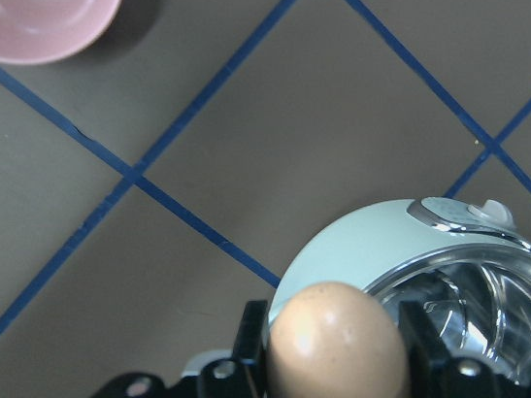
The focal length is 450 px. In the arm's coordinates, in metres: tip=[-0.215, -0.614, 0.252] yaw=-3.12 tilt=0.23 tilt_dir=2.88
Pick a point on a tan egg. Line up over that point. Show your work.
Tan egg: pixel (335, 347)
Where the gripper would land: (332, 327)
Offset right in the image: about -0.007 m
Offset up in the image: about 0.009 m (measured in the arm's xy plane; from this camera angle, the point appears below the landing spot)
Image right, in the arm's axes = (cos(yaw), sin(yaw)) = (cos(-3.12), sin(-3.12)) = (-1.000, -0.022)
Image up, in the arm's axes = (-sin(yaw), cos(yaw)) = (0.022, -1.000)
Move = offset right * image right + offset up * image up = -0.007 * (-1.000, -0.022) + 0.009 * (0.022, -1.000) = (0.007, -0.009) m
New position = tip + move = (-0.215, -0.614) + (0.007, -0.009) = (-0.208, -0.623) m
Length of the move = sqrt(0.007^2 + (-0.009)^2) = 0.011 m
Lined up to begin with (within 0.02 m)? 0.011 < 0.02, so yes
